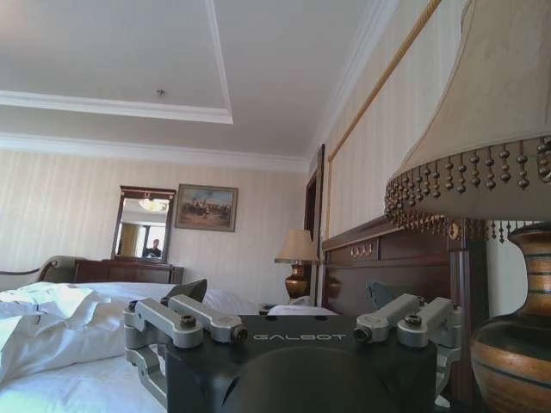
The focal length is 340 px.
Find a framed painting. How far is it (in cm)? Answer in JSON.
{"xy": [207, 208], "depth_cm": 451.2}
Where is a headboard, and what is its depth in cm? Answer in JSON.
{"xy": [429, 266], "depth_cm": 108.1}
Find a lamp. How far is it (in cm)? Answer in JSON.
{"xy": [494, 81], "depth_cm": 34.7}
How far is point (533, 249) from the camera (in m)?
0.40
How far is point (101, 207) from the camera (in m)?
4.46
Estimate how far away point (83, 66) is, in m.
3.02
